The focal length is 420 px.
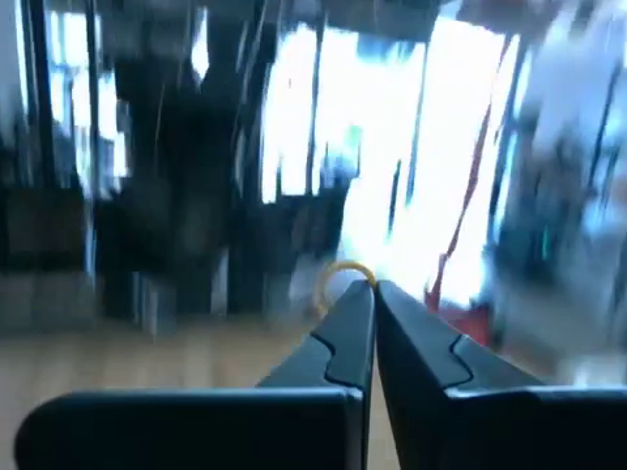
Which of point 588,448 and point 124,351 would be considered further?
point 124,351

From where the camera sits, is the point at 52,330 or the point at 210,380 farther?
the point at 52,330

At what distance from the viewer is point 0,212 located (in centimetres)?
54.9

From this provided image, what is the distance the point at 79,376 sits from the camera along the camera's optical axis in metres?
0.47

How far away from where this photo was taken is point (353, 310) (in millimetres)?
86

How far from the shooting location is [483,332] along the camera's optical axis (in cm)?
60.4

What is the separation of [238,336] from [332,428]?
0.57 m

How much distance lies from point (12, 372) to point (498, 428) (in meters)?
0.56

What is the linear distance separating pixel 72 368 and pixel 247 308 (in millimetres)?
247

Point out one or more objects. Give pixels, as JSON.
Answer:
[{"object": "thin yellow rubber band", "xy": [346, 273]}]

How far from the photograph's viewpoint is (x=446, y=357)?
6.6 cm

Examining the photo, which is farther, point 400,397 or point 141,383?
point 141,383

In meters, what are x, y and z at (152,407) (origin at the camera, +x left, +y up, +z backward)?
(0.013, -0.014, -0.035)

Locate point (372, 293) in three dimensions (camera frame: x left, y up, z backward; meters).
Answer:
(-0.014, -0.014, -0.099)

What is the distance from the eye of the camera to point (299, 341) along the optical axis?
58.4 centimetres

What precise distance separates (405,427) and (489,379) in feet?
0.08

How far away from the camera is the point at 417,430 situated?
0.237ft

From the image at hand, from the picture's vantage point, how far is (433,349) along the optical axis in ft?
0.23
